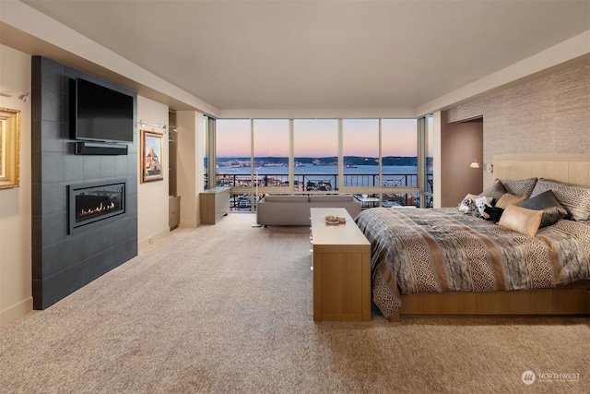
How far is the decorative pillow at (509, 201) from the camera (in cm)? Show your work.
Endpoints: (495, 206), (527, 197)
Physical size: about 39.8 cm
Apparent size = sqrt((527 - 495)^2 + (206 - 197)^2) = 33 px
Focal length: about 340 px
Distance = focal length * physical size / apparent size = 340 * 39.8 / 33 = 410.1 cm
